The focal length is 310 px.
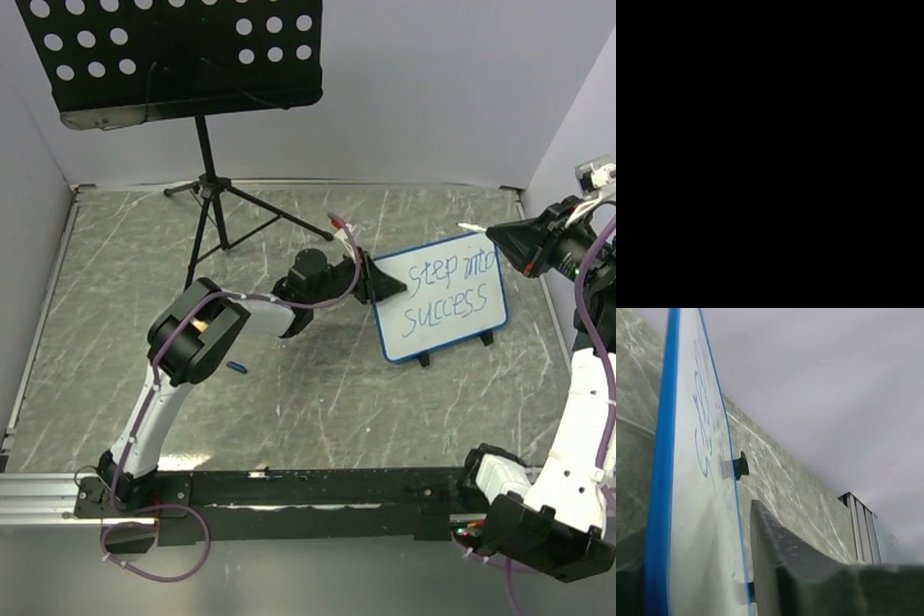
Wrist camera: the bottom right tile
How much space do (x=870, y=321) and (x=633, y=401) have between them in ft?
1.135

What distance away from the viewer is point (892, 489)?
627 mm

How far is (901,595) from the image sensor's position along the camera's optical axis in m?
0.034

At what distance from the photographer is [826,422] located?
21.55 inches

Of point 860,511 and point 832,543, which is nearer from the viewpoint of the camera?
point 832,543

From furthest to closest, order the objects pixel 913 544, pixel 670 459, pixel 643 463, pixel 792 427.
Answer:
pixel 913 544 → pixel 792 427 → pixel 643 463 → pixel 670 459

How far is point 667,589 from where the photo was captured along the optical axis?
0.239 ft

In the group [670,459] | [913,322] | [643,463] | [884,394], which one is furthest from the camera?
[884,394]

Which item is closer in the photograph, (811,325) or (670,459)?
(670,459)

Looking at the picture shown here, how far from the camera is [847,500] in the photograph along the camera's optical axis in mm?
630

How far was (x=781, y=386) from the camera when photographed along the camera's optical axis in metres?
0.516

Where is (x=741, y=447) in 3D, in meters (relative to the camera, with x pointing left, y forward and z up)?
(0.042, 0.443, 0.021)

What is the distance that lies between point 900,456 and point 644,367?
454 mm

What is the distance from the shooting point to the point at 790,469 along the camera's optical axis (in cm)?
51.7

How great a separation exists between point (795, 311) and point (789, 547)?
0.439 metres

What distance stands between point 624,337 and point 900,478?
524 mm

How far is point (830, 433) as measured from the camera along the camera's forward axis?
0.559m

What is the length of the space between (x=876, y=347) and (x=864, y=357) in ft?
0.064

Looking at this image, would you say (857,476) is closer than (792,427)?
No

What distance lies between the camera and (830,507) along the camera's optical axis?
1.800 ft

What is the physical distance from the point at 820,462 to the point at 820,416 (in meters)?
0.094

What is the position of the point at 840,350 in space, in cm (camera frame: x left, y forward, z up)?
(-10.4, 48.1, 16.7)

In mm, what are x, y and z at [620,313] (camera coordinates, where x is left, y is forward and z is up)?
(208, 408, 208)
